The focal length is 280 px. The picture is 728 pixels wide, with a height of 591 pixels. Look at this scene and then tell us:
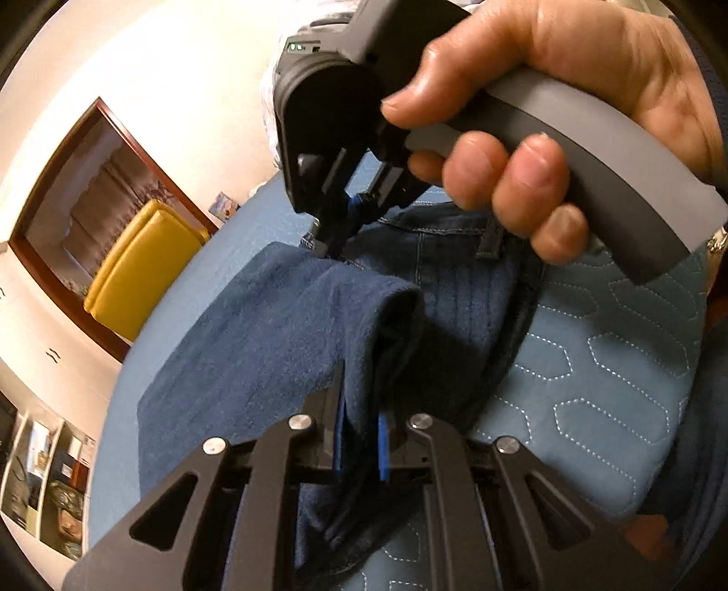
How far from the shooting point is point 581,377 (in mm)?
90

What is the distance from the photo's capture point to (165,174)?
5.690ft

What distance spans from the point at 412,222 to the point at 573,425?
6.74 inches

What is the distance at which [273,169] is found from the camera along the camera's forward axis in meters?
2.129

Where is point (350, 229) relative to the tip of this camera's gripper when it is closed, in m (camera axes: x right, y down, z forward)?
(-0.009, -0.085, 0.061)

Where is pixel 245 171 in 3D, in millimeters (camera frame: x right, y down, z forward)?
(-987, -1091, 2031)

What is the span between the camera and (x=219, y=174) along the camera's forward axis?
1.949 metres

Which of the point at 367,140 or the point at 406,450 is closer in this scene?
the point at 406,450

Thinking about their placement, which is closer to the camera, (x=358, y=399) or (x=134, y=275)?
(x=358, y=399)

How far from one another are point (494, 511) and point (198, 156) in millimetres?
2572

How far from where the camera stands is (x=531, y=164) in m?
0.064

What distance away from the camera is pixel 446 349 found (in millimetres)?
125

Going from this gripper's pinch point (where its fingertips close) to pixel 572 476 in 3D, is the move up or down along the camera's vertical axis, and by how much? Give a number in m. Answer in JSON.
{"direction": "down", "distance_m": 0.031}

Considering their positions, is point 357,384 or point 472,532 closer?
point 472,532

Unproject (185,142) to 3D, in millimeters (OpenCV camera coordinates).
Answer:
(-1464, -1309, 1702)

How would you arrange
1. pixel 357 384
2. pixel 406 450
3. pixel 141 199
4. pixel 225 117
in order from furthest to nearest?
pixel 141 199 > pixel 225 117 > pixel 357 384 > pixel 406 450

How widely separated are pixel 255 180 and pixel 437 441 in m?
2.472

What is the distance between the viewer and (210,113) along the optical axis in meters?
1.677

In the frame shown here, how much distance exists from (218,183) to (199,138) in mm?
452

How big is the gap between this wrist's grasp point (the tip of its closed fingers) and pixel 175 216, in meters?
1.797

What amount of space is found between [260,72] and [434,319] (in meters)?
2.609

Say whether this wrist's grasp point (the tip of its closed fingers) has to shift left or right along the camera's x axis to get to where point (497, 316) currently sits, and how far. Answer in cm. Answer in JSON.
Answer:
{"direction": "right", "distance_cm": 6.4}

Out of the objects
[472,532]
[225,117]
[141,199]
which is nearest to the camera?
[472,532]

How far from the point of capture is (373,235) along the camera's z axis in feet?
0.715

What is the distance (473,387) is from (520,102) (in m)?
0.115

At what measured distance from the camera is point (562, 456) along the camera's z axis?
0.076 metres

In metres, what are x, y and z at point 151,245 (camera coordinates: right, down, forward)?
(-1.210, -0.323, 1.256)
